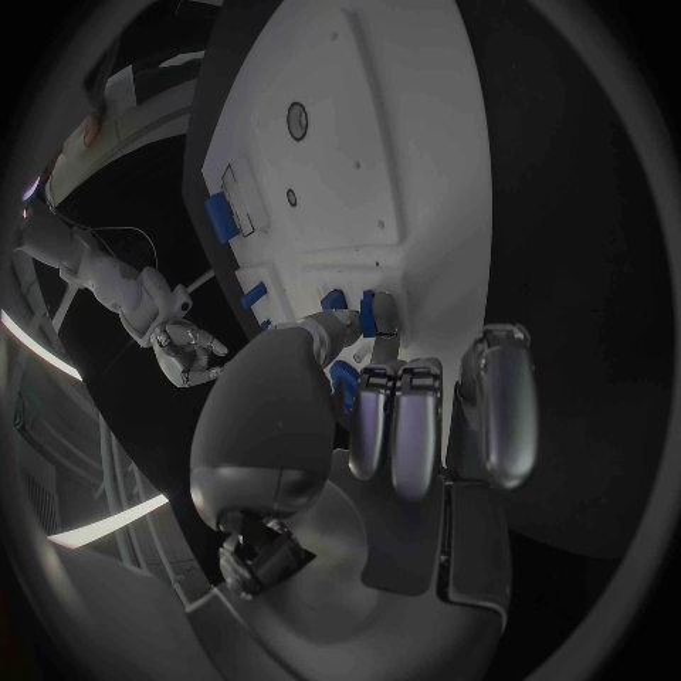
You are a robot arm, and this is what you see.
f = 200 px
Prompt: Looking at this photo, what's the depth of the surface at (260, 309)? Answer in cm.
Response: 31.2 centimeters

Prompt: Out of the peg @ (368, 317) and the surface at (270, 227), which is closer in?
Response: the peg @ (368, 317)

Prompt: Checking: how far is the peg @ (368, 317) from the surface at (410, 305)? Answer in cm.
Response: 3.1 centimeters

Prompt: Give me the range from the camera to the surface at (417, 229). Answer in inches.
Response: 3.8 inches

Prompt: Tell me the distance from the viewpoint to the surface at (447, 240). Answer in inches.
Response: 3.4 inches

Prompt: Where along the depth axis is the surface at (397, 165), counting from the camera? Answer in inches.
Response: 3.2 inches

